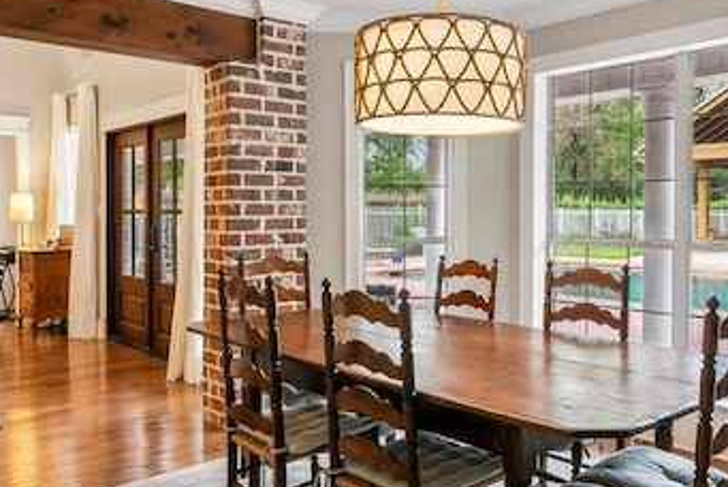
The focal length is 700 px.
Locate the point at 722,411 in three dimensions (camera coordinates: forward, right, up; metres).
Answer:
(3.43, 1.84, -0.86)

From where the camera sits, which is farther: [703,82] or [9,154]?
[9,154]

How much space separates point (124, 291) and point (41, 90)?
3.21 m

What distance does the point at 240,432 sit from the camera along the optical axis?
274 centimetres

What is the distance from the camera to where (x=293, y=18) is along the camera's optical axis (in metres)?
4.23

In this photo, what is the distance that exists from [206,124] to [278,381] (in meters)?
2.33

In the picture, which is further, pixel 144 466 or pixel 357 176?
pixel 357 176

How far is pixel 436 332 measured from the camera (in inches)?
116

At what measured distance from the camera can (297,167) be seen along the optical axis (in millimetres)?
4337

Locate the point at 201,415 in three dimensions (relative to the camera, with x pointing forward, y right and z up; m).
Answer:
(4.52, -0.99, -1.06)

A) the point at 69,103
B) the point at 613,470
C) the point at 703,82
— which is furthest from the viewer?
the point at 69,103

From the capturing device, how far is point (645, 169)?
3.83m

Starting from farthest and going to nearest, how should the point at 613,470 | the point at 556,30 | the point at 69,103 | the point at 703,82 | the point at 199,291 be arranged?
1. the point at 69,103
2. the point at 199,291
3. the point at 556,30
4. the point at 703,82
5. the point at 613,470

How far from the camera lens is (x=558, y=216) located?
4.35m

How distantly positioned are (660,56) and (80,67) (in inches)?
259

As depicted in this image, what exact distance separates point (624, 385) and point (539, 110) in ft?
8.64

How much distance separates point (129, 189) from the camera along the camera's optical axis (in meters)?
7.07

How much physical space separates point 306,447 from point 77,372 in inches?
152

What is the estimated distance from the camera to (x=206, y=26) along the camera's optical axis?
13.0 ft

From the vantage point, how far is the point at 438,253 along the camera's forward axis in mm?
4711

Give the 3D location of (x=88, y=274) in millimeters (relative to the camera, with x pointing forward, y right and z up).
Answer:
(7252, -2679, -292)

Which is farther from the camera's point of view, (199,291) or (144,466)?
(199,291)

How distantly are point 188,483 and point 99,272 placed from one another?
172 inches
